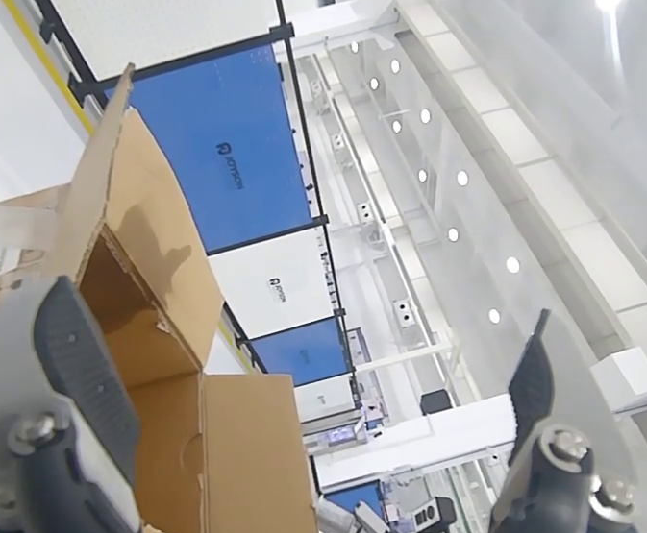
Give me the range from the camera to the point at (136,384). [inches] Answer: 22.7 in
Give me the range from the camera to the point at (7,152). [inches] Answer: 66.8 in
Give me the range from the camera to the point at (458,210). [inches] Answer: 287.0 in
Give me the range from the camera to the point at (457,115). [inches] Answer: 266.5 in
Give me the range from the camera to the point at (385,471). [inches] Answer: 230.9 in
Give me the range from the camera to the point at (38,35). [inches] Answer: 84.9 in
